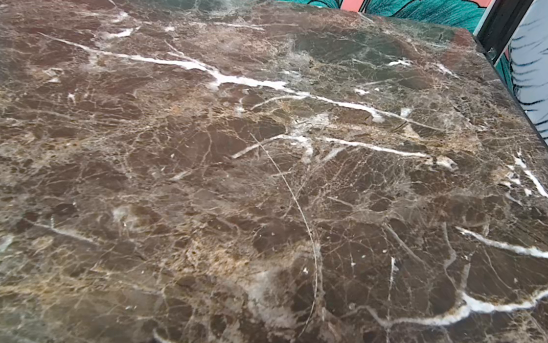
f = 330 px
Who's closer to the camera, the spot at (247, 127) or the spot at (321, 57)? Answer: spot at (247, 127)
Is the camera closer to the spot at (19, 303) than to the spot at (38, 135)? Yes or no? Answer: Yes.
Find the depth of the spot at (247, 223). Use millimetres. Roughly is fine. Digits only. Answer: 197
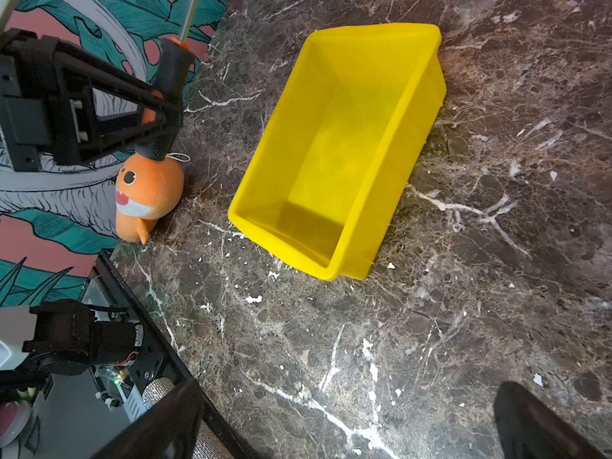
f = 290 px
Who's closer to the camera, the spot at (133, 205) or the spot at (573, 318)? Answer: spot at (573, 318)
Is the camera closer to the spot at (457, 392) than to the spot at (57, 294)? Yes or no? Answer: Yes.
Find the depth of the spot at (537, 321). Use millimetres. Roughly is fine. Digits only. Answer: 210
